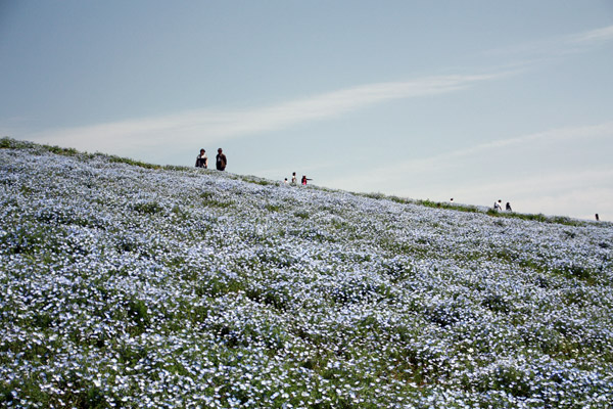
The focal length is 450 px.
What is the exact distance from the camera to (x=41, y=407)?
16.4 feet

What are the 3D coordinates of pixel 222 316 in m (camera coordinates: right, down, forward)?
(-1.42, 1.89, 7.61)

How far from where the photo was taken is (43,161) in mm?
20922

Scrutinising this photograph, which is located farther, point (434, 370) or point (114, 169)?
point (114, 169)

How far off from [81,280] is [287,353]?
3.72m

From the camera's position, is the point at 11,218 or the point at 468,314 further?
the point at 11,218

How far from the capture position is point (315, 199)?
2058 cm

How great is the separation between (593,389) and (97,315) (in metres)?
7.21

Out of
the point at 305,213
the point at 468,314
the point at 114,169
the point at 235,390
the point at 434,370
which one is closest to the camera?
the point at 235,390

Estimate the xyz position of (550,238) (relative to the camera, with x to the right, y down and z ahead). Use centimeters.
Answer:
(989, 139, 1833)

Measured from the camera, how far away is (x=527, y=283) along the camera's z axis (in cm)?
1180

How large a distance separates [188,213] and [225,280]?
18.1 feet

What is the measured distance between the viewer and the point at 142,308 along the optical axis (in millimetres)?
7305

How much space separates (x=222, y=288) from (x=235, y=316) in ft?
4.56

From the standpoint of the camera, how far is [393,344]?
745cm

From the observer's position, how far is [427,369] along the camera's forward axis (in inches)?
275

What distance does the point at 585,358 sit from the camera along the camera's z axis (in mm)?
7574

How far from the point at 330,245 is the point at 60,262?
22.0ft

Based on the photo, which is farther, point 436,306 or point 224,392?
point 436,306

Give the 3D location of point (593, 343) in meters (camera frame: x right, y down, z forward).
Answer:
(5.26, 2.54, 8.29)

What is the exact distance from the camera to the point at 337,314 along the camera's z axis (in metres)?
8.07

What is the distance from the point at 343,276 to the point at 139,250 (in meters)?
4.56

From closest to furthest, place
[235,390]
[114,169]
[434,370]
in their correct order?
[235,390] → [434,370] → [114,169]
